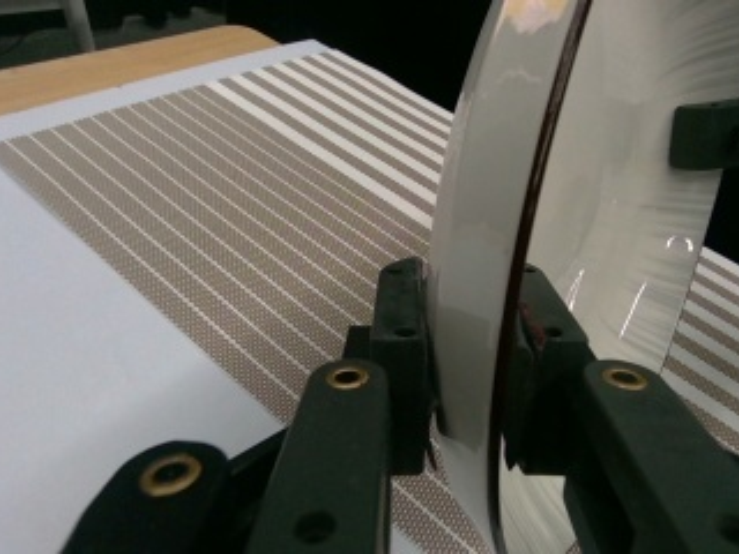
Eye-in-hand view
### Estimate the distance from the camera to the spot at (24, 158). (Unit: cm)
30.3 cm.

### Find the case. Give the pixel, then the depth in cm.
I can't tell, because I don't see any case.

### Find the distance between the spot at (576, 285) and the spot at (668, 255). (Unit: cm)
Best guess: 4.1 cm.

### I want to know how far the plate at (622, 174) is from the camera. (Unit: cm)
Around 19.3 cm.

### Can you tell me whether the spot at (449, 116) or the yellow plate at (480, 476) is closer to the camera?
I don't see a yellow plate.

